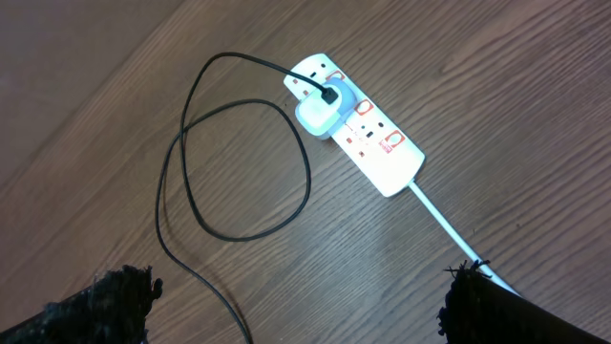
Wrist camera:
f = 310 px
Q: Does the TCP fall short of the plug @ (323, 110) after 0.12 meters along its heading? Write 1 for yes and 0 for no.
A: 1
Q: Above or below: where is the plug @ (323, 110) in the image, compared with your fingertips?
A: above
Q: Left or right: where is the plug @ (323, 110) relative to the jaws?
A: right
